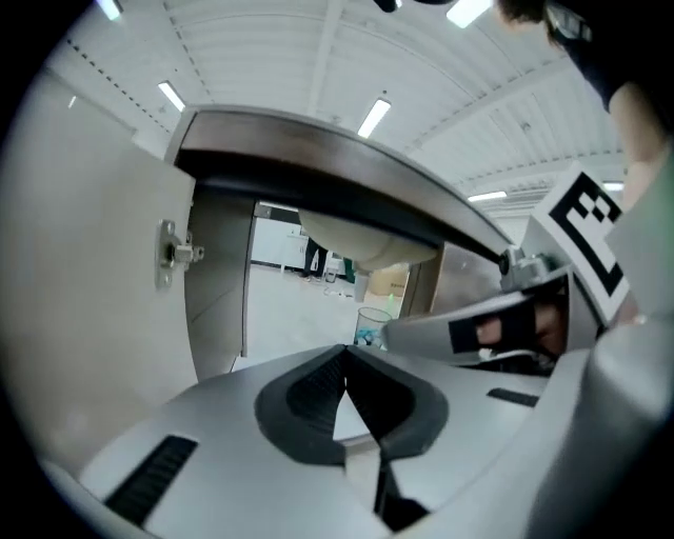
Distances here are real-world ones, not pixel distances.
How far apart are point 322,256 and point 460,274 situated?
281.0 cm

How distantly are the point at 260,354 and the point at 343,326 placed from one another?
744 mm

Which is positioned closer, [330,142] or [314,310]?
[330,142]

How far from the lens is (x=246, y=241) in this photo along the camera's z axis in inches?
18.31

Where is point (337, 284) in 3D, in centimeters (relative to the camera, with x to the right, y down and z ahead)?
(-2.7, 30.2, 301.1)

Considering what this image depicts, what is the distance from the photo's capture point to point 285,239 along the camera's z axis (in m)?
3.00

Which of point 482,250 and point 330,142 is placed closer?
point 330,142

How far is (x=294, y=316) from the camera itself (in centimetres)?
132.7

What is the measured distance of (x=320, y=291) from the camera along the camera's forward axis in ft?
7.59

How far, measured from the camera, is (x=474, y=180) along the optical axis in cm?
269.9

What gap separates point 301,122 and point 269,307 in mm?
1473

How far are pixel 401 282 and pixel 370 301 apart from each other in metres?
0.99

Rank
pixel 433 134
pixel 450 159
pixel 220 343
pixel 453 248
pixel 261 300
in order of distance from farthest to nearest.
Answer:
1. pixel 450 159
2. pixel 433 134
3. pixel 261 300
4. pixel 220 343
5. pixel 453 248

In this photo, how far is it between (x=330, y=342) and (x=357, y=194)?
3.500ft

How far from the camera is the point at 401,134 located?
2205 millimetres

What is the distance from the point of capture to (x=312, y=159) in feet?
0.47

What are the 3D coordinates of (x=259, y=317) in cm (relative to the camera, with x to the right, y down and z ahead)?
(-62.7, 38.4, 115.5)

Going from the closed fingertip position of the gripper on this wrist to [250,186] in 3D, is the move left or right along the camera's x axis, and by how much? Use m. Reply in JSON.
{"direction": "left", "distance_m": 0.102}

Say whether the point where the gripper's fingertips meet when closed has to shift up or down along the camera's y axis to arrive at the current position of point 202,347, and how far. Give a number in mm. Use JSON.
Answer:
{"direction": "down", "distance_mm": 88}

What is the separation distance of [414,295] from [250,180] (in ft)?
1.09

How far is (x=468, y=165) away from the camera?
2.38m

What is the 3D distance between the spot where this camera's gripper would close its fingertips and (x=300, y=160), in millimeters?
174

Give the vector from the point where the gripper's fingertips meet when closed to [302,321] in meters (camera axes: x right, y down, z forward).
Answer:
(-0.308, 0.385, 1.157)

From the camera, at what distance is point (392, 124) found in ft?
6.70

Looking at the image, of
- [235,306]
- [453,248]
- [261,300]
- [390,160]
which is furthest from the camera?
[261,300]

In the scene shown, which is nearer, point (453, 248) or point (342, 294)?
point (453, 248)

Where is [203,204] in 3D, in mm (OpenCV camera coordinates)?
(-192, -91, 177)
